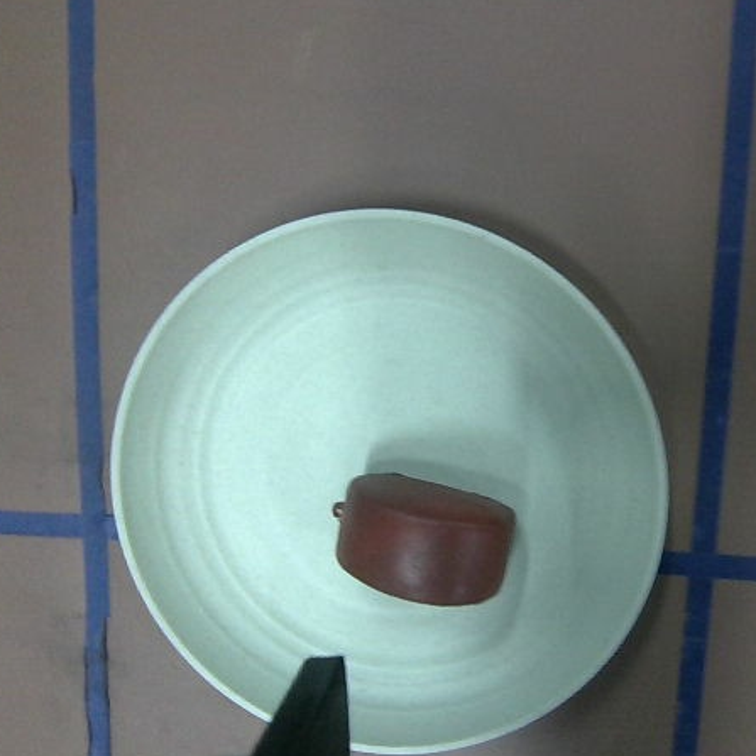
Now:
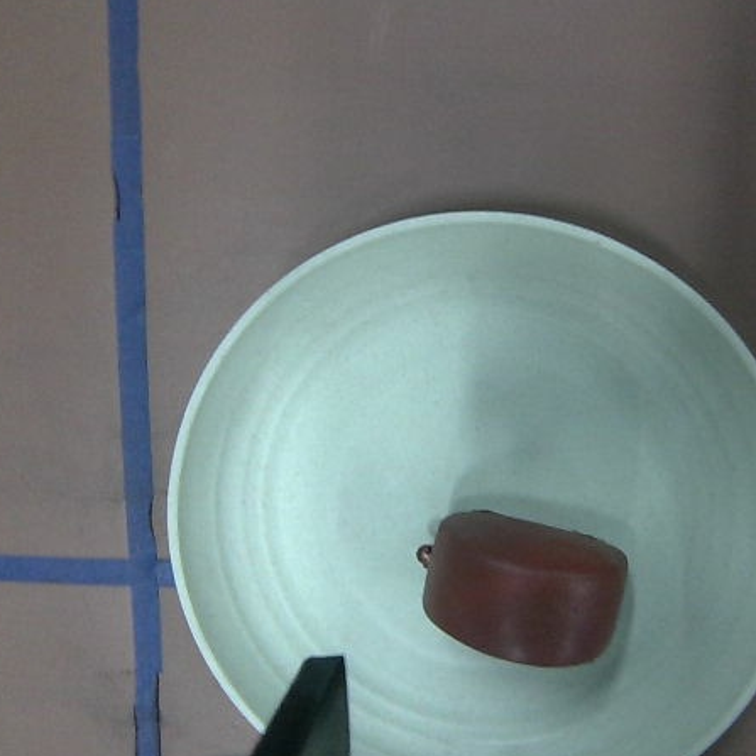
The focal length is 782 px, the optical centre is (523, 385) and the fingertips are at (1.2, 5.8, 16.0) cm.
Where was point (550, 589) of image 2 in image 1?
[448, 540]
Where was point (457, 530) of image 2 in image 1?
[367, 489]
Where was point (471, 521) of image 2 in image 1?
[380, 482]
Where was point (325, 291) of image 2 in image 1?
[251, 276]
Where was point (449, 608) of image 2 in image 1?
[359, 557]
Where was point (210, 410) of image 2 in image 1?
[150, 379]
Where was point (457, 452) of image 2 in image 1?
[370, 421]
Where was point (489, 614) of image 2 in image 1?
[395, 562]
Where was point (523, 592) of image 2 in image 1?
[425, 543]
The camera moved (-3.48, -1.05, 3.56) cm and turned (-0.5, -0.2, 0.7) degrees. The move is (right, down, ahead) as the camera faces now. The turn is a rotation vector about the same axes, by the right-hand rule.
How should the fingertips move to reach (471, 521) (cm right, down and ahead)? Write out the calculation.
In image 1: (380, 482)
Lens distortion: small
Corrected for the turn = (380, 482) rotated by (0.5, 0.2, -0.7) degrees = (384, 477)
Disparity in x = 384 - 471 = -87 px
Pixels from centre = 384 - 523 = -139 px
Depth = (focal length * move right - pixels from centre * move ahead) / disparity = (782 * (-3.48) - (-139) * 3.56) / (-87) = (-2721.36 - (-494.84)) / (-87) = -2226.52 / (-87) = 25.6 cm
Right of the camera = (x - centre x) * depth / focal length = (471 - 523) * 25.6 / 782 = -1.7 cm
Down from the camera = (y - centre y) * depth / focal length = (521 - 385) * 25.6 / 782 = 4.5 cm
From the fingertips = (right, down, depth) - fingertips = (-1.7, 4.5, 25.6) - (1.2, 5.8, 16.0) = (-2.9, -1.3, 9.6) cm
Would the fingertips close on that exact spot? no
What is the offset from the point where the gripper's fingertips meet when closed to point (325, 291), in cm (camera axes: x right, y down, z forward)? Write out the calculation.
In image 1: (251, 276)
Lens distortion: small
Corrected for the turn = (251, 276) rotated by (0.5, 0.2, -0.7) degrees = (252, 272)
Disparity in x = 252 - 325 = -73 px
Pixels from centre = 252 - 523 = -271 px
Depth = (focal length * move right - pixels from centre * move ahead) / disparity = (782 * (-3.48) - (-271) * 3.56) / (-73) = (-2721.36 - (-964.76)) / (-73) = -1756.6 / (-73) = 24.1 cm
Right of the camera = (x - centre x) * depth / focal length = (325 - 523) * 24.1 / 782 = -6.1 cm
Down from the camera = (y - centre y) * depth / focal length = (291 - 385) * 24.1 / 782 = -2.9 cm
From the fingertips = (right, down, depth) - fingertips = (-6.1, -2.9, 24.1) - (1.2, 5.8, 16.0) = (-7.3, -8.7, 8.1) cm
Would the fingertips close on that exact spot? no
